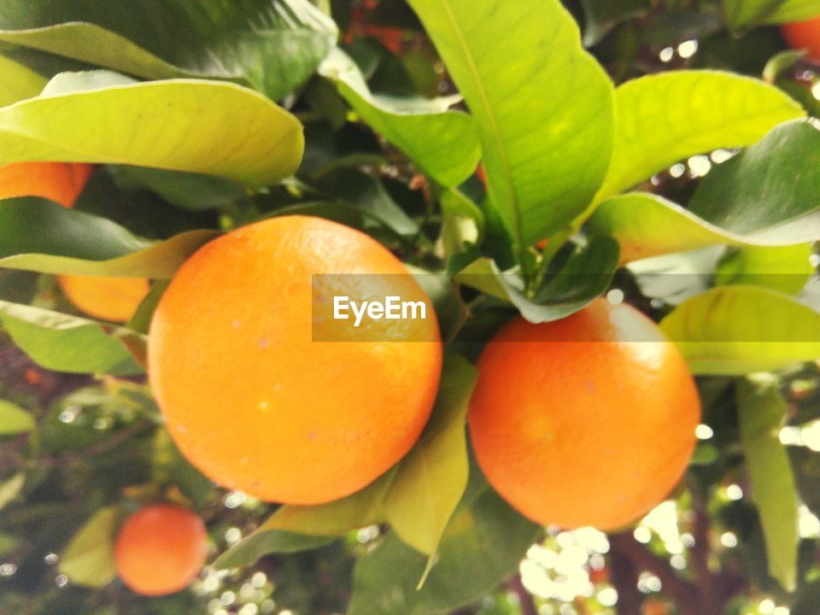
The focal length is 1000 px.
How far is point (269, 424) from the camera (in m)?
0.26
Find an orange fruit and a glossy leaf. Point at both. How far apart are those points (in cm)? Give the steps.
Orange fruit: at (291, 360), depth ~ 25.5 cm
Glossy leaf: at (155, 129), depth ~ 24.3 cm
Difference across the image ~ 6.5 cm
Depth difference = 25.5 - 24.3 = 1.2 cm
Distance = sqrt(difference across the image**2 + depth difference**2) = sqrt(6.5**2 + 1.2**2) = 6.6 cm
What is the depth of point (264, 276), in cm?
26.0
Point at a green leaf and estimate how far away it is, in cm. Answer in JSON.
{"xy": [773, 193], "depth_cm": 26.1}
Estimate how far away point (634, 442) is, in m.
0.29
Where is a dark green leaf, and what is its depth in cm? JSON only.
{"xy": [771, 473], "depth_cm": 35.0}
